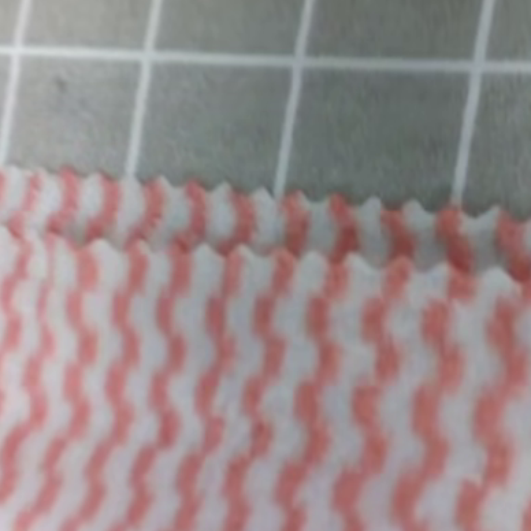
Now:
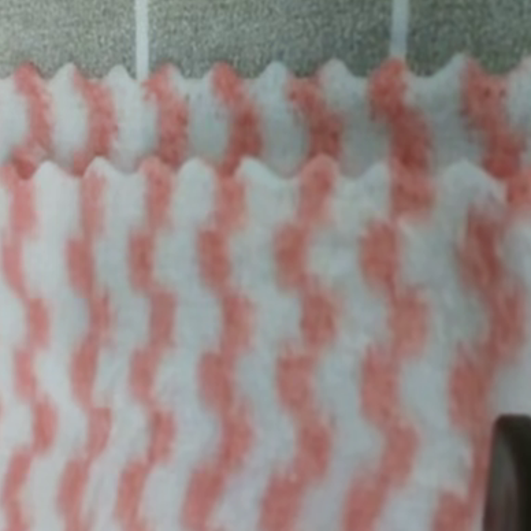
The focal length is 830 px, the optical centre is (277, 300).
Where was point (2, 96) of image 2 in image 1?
[172, 198]
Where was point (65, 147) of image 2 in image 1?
[215, 235]
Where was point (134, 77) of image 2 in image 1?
[273, 196]
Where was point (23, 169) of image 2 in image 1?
[184, 247]
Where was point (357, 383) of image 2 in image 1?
[412, 408]
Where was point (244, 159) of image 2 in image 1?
[349, 254]
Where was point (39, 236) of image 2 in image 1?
[187, 293]
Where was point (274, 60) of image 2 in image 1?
[372, 196]
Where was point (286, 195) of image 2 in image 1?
[377, 279]
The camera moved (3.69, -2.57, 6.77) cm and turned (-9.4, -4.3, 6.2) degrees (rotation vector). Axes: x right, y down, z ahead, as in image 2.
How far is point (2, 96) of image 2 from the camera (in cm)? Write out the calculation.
Match in image 1: (172, 198)
Lens distortion: small
Without the rotation = (172, 198) rotated by (9.4, 4.3, -6.2) degrees = (214, 66)
Shift in x = 214 - 2 = 212 px
Pixels from centre = 214 - 277 = -63 px
Depth = (focal length × move right - pixels from centre × move ahead) / shift = (830 × 3.69 - (-63) × 6.77) / 212 = (3062.7 - (-426.51)) / 212 = 3489.21 / 212 = 16.5 cm
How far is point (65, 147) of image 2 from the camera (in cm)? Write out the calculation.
Match in image 1: (215, 235)
Lens distortion: small
Without the rotation = (215, 235) rotated by (9.4, 4.3, -6.2) degrees = (262, 100)
Shift in x = 262 - 65 = 197 px
Pixels from centre = 262 - 277 = -15 px
Depth = (focal length × move right - pixels from centre × move ahead) / shift = (830 × 3.69 - (-15) × 6.77) / 197 = (3062.7 - (-101.55)) / 197 = 3164.25 / 197 = 16.1 cm
